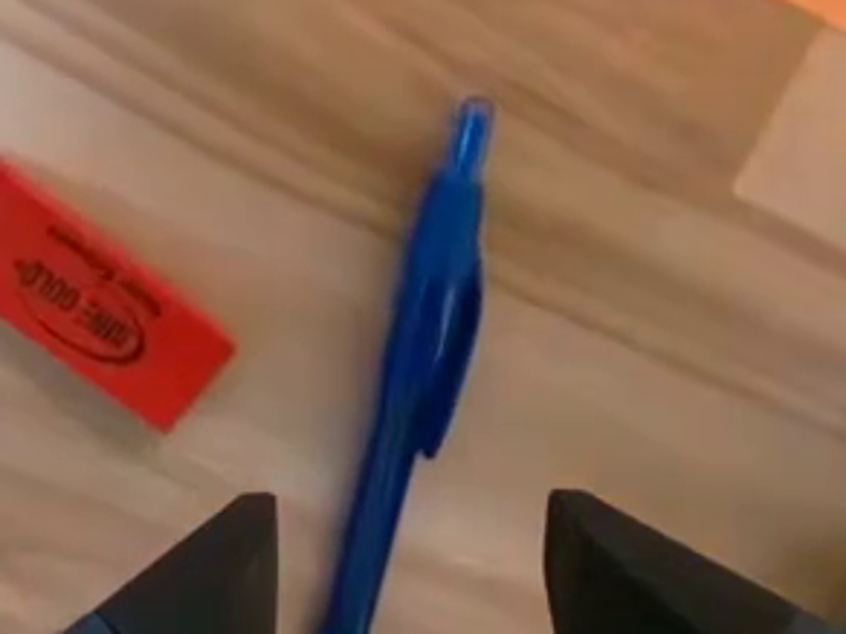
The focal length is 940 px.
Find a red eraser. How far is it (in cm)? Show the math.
Location: (15, 250)
Edges: (46, 347), (119, 246)
Apparent span = sqrt((119 - 46)**2 + (347 - 246)**2) = 125 px
Physical span ~ 2.1 cm
Depth = focal length * physical span / apparent span = 940 * 2.1 / 125 = 15.8 cm
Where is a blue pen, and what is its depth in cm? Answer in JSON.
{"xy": [441, 279], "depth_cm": 15.7}
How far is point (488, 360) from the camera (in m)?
0.169
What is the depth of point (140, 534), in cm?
17.2
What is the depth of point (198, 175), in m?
0.156
